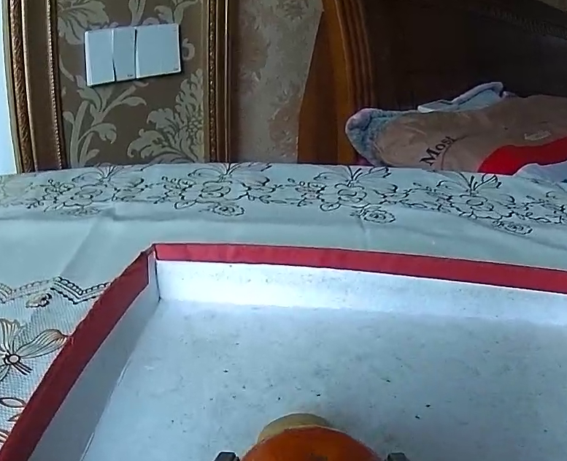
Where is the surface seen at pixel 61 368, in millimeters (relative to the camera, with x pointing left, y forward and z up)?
(91, 206, -53)

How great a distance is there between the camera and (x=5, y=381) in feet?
0.795

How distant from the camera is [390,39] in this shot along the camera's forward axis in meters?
1.205

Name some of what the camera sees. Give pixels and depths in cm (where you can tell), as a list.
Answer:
- small yellowish-brown fruit (292, 421)
- red tray (62, 374): 20.5 cm

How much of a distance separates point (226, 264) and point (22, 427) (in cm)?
15.1

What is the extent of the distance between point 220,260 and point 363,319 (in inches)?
3.34

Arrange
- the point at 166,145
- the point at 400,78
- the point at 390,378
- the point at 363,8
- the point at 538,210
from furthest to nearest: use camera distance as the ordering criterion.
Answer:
the point at 400,78 > the point at 363,8 > the point at 166,145 > the point at 538,210 > the point at 390,378

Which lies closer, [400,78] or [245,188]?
[245,188]

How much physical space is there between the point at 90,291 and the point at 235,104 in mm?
834

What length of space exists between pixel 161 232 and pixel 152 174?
0.150m

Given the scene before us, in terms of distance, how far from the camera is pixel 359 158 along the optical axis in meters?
1.155

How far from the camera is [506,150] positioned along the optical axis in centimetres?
102.3

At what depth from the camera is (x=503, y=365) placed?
257 mm

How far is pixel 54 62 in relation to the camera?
2.512 feet

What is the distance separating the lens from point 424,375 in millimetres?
252

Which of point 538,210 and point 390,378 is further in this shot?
point 538,210

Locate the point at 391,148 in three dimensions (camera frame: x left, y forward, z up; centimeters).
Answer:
(-20.8, 105.3, 16.4)

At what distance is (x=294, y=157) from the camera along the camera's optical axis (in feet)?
4.169
